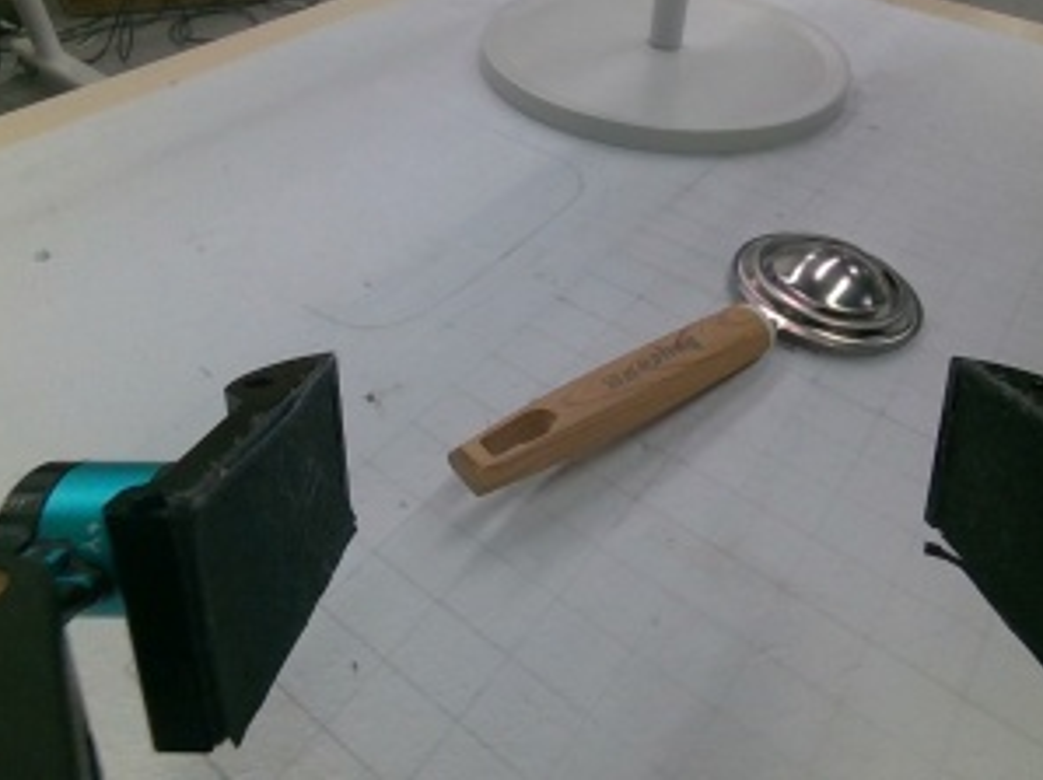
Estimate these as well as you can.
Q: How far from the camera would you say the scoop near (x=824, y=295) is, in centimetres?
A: Around 28 centimetres.
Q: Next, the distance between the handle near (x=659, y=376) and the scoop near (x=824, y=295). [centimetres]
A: It's about 9 centimetres.
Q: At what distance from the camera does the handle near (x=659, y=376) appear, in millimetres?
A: 231 millimetres from the camera.
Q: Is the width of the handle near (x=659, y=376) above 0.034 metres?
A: no
